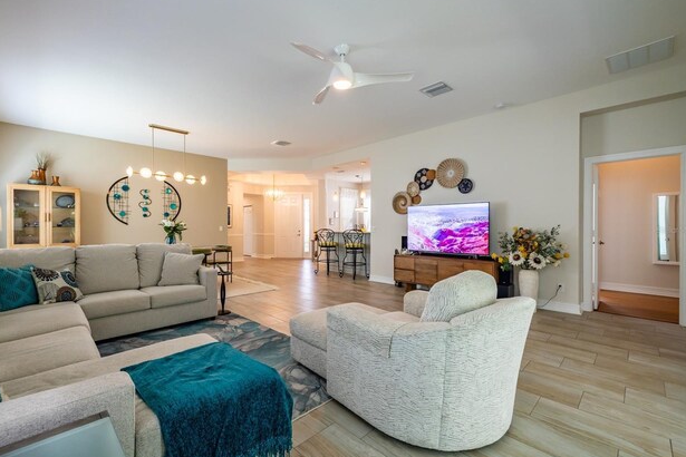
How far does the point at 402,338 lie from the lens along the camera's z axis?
1624 mm

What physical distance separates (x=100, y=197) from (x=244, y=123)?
3.45 m

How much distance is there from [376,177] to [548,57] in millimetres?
3544

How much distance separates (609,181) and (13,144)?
1047 centimetres

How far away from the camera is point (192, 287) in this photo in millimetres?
3682

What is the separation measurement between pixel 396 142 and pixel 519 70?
272 cm

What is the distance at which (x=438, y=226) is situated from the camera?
196 inches

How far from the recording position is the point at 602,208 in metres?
5.83

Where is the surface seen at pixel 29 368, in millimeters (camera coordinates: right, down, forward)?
(-1715, 766, 1647)

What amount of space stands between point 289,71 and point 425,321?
9.69ft

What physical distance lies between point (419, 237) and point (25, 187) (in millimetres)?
6536

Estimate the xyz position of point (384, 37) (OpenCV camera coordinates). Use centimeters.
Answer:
(36, -170, 273)

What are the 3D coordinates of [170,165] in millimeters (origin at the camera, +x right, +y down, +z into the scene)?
(-3878, -1410, 6805)

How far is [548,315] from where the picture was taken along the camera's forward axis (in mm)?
3973

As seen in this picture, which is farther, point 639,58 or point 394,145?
point 394,145

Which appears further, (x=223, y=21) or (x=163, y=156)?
(x=163, y=156)

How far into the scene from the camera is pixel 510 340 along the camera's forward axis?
1.64 meters

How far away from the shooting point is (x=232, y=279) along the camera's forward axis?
651cm

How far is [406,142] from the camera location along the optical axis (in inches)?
228

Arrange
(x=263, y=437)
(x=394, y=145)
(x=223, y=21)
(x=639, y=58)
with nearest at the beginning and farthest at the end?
(x=263, y=437) → (x=223, y=21) → (x=639, y=58) → (x=394, y=145)

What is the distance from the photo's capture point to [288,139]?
6083mm

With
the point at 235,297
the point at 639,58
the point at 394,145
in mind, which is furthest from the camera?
the point at 394,145
